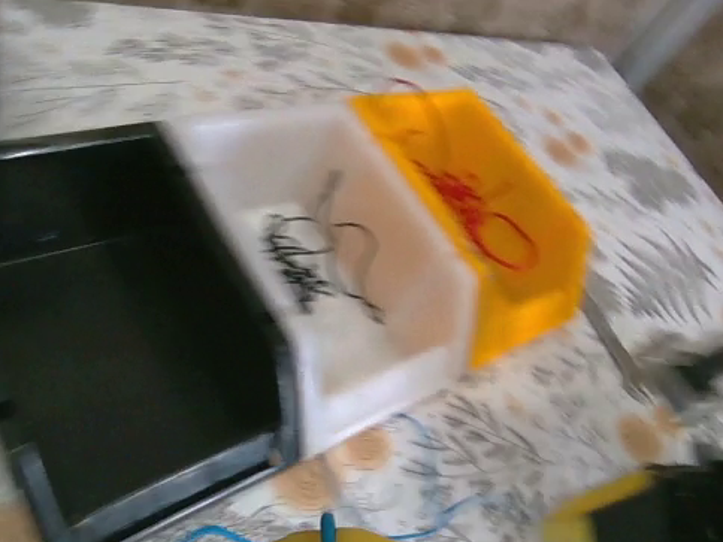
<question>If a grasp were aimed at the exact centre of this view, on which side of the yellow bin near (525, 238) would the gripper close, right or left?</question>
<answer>left</answer>
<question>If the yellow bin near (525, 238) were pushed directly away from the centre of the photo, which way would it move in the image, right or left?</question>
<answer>right</answer>
